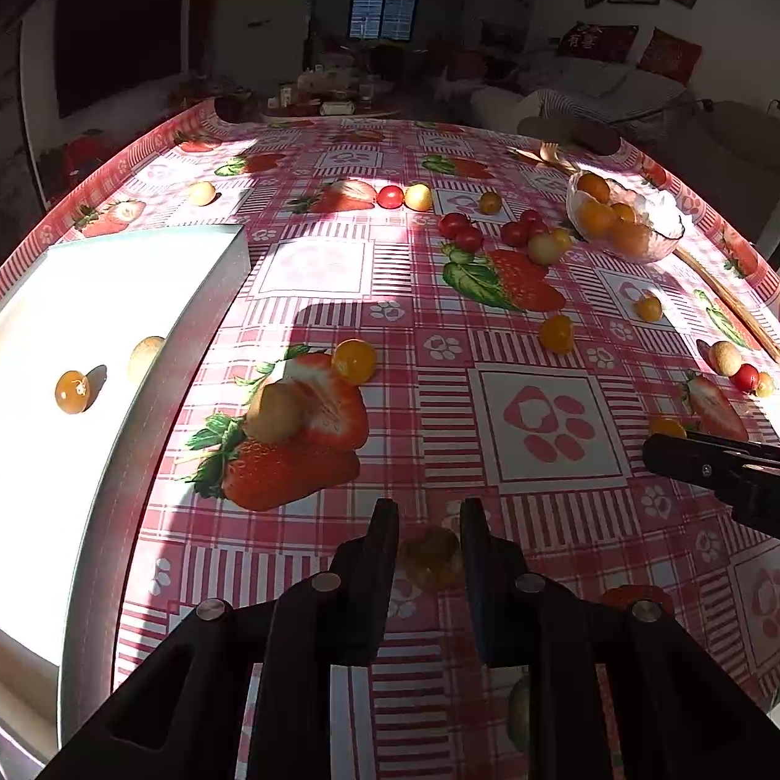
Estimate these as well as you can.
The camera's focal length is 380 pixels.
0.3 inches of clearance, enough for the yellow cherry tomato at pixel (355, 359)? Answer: No.
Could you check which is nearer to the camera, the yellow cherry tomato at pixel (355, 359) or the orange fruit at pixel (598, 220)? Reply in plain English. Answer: Going with the yellow cherry tomato.
